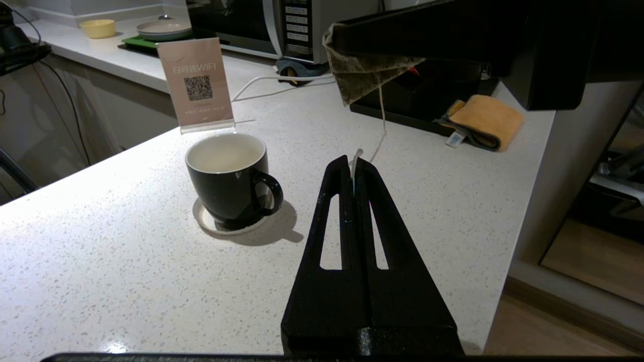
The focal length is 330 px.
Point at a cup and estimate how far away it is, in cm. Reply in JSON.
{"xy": [226, 185], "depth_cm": 35.2}
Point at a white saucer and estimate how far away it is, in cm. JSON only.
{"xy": [207, 223], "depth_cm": 41.6}
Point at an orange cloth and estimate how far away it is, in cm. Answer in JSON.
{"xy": [486, 121], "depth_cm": 57.0}
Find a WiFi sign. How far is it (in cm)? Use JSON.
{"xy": [196, 83], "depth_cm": 57.3}
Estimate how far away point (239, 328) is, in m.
0.308
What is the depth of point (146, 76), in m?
0.885
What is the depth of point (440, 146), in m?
0.565
